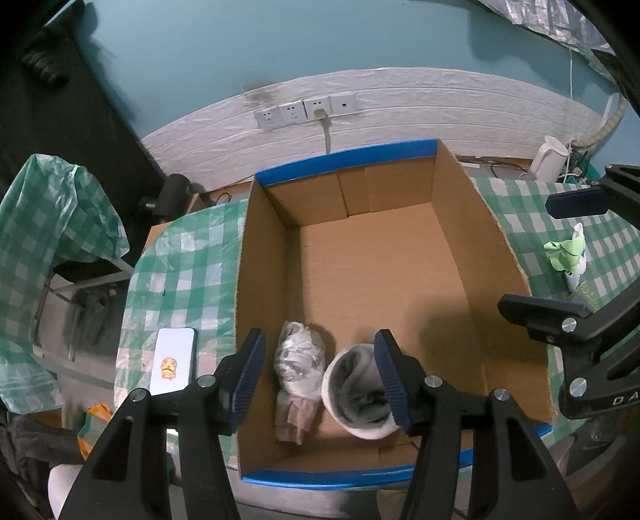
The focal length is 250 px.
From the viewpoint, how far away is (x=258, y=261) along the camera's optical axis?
0.241 meters

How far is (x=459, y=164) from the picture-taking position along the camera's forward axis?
199 millimetres

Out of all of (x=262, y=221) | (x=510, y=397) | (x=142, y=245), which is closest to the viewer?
(x=510, y=397)

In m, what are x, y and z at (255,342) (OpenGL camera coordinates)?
(-0.028, -0.032, -0.102)

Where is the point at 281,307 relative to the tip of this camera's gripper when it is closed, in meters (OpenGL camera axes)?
(-0.042, -0.008, -0.143)

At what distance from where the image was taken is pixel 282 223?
13.23 inches

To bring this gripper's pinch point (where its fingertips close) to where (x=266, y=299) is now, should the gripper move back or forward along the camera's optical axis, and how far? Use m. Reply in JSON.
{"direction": "forward", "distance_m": 0.112}

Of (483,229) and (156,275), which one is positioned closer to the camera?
(483,229)

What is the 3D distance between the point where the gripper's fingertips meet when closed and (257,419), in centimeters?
10.2

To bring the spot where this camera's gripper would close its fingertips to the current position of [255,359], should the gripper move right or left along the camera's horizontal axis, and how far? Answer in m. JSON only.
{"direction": "left", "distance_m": 0.026}

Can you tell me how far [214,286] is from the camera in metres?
0.343

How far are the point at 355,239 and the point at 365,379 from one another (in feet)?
0.620

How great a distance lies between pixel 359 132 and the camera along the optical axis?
2.468 feet

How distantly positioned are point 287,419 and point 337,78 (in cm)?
81.5

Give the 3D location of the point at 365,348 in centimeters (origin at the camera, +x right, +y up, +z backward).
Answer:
(3.9, -6.4, -19.1)

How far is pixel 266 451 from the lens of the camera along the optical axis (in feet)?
0.513

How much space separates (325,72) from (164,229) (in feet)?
2.033

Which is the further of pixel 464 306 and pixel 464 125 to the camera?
pixel 464 125

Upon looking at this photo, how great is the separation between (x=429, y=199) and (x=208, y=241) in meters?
0.349

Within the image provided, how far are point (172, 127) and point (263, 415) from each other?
0.955 m

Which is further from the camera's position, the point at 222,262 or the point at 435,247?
the point at 222,262

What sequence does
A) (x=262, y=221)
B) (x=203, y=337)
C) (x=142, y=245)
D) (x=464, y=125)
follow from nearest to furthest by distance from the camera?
(x=262, y=221) → (x=203, y=337) → (x=464, y=125) → (x=142, y=245)

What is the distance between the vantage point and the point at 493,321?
7.31 inches

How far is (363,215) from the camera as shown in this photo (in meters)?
0.335

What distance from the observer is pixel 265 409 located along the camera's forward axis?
0.180 meters

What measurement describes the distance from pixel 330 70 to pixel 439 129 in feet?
1.433

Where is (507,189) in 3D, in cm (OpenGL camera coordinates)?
(30.5, 12.9, -29.2)
